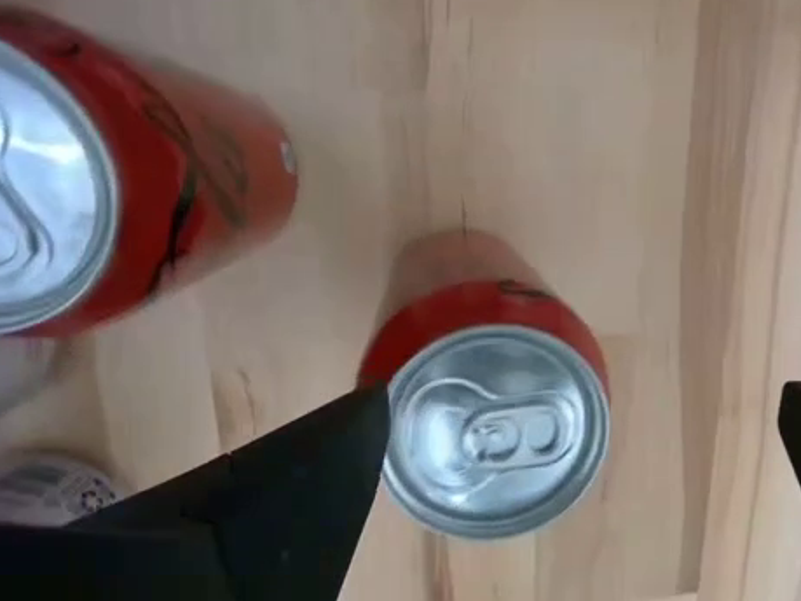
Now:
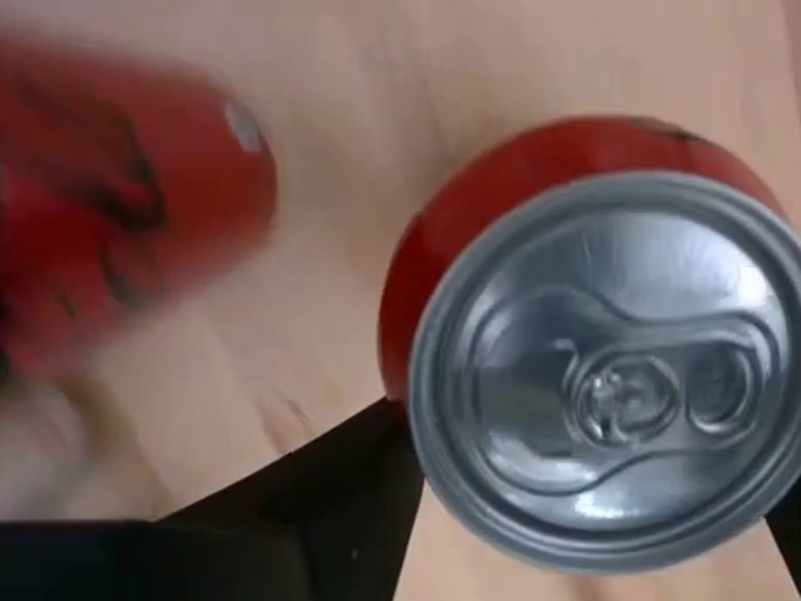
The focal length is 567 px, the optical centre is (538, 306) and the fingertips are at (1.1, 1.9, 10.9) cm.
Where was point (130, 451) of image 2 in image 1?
[84, 378]
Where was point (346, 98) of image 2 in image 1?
[366, 158]
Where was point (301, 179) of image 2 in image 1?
[314, 200]
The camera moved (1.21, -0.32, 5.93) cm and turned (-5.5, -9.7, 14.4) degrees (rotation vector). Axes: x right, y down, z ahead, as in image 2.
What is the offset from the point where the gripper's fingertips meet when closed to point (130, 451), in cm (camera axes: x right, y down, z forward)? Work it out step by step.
Same point in image 1: (84, 378)
Lens distortion: small
With the camera's turn undone = (84, 378) rotated by (5.5, 9.7, -14.4) degrees = (249, 405)
Disparity in x = 249 − 130 = 119 px
Pixels from centre = 249 − 538 = -289 px
Depth = (focal length × move right − pixels from centre × move ahead) ÷ disparity = (567 × 1.21 − (-289) × 5.93) ÷ 119 = (686.07 − (-1713.77)) ÷ 119 = 2399.84 ÷ 119 = 20.2 cm
Right of the camera ≈ -14.7 cm
Down from the camera ≈ 5.2 cm
From the fingertips = (right, down, depth) − fingertips = (-14.7, 5.2, 20.2) − (1.1, 1.9, 10.9) = (-15.8, 3.3, 9.3) cm
Between the fingers? no
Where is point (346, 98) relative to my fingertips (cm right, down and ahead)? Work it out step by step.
Same point in image 1: (366, 158)
Lens distortion: small
With the camera's turn undone = (366, 158) rotated by (5.5, 9.7, -14.4) degrees = (425, 142)
Disparity in x = 425 − 346 = 79 px
Pixels from centre = 425 − 538 = -113 px
Depth = (focal length × move right − pixels from centre × move ahead) ÷ disparity = (567 × 1.21 − (-113) × 5.93) ÷ 79 = (686.07 − (-670.09)) ÷ 79 = 1356.16 ÷ 79 = 17.2 cm
Right of the camera = (x − centre x) × depth ÷ focal length = (346 − 538) × 17.2 ÷ 567 = -5.8 cm
Down from the camera = (y − centre y) × depth ÷ focal length = (98 − 306) × 17.2 ÷ 567 = -6.3 cm
From the fingertips = (right, down, depth) − fingertips = (-5.8, -6.3, 17.2) − (1.1, 1.9, 10.9) = (-6.9, -8.2, 6.3) cm
Between the fingers? no
